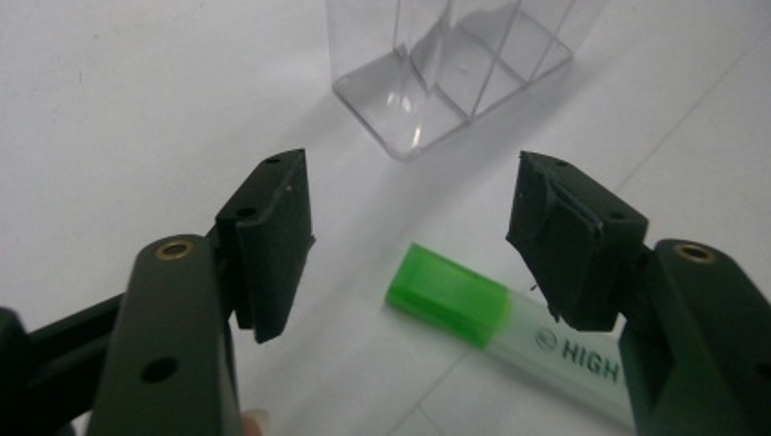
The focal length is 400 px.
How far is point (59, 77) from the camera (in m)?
0.188
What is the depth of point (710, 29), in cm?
23.7
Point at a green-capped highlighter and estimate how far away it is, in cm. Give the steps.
Position in the image: (464, 304)
Opposite edges: (508, 360), (537, 304)
Size in the image = sqrt((537 - 508)^2 + (360 - 304)^2) = 63 px
Actual size ≈ 2.2 cm
Distance = focal length * actual size / size in the image = 400 * 2.2 / 63 = 14.0 cm
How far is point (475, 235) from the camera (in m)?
0.165
